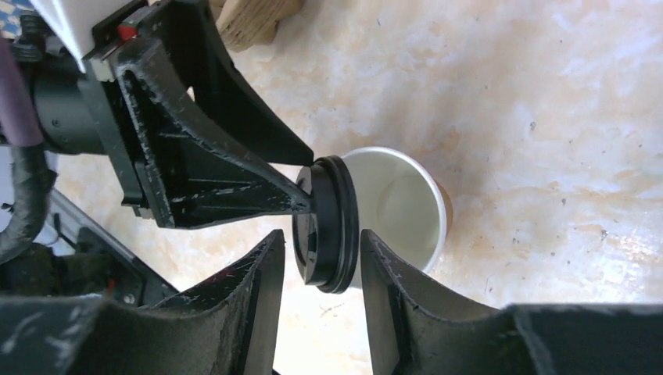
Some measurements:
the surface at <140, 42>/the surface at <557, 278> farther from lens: The surface at <557, 278>.
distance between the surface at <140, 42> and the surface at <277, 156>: 11.5 cm.
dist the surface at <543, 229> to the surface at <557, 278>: 3.4 cm.
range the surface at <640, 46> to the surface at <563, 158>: 8.0 cm.
